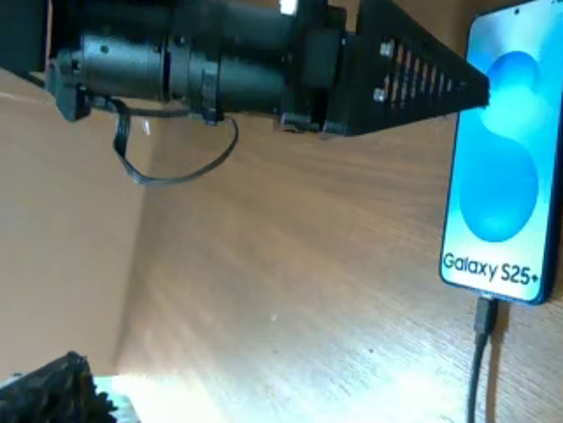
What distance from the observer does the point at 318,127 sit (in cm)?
26.1

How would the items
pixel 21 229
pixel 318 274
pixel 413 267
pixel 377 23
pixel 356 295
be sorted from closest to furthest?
1. pixel 377 23
2. pixel 413 267
3. pixel 356 295
4. pixel 318 274
5. pixel 21 229

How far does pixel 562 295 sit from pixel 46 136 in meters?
0.773

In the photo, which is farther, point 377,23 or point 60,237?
point 60,237

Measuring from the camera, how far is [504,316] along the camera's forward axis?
0.289m

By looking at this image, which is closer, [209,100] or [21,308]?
[209,100]

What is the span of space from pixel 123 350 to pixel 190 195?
31.3cm

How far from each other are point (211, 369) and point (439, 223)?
1.184 ft

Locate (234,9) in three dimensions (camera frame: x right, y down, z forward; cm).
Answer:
(-2.2, -9.6, 27.4)

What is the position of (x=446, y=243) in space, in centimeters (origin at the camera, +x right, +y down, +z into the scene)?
(9.6, 1.8, 32.1)

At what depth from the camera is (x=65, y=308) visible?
0.923m

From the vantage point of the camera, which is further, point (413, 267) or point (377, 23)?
point (413, 267)

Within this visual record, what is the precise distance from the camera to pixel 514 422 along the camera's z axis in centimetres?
27.7

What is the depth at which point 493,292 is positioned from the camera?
11.28 inches

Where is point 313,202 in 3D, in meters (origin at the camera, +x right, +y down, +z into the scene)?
(0.028, -0.008, 0.479)

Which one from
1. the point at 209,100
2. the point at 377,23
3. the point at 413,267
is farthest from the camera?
the point at 413,267

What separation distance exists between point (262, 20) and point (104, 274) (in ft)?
2.417

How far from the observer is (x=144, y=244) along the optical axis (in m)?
0.901

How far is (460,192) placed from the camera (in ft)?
1.034

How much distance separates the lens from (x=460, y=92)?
10.71 inches

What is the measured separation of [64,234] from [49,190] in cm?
6.8

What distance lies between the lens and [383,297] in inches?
15.04

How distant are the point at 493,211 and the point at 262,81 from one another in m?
0.138
